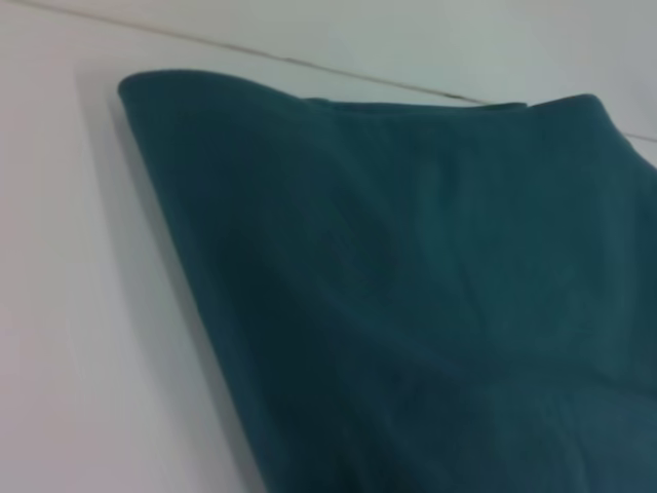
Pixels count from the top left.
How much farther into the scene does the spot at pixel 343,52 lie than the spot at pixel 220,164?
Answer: roughly 100 mm
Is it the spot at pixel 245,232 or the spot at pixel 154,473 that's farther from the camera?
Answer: the spot at pixel 245,232
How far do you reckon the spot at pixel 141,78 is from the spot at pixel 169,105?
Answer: roughly 16 mm
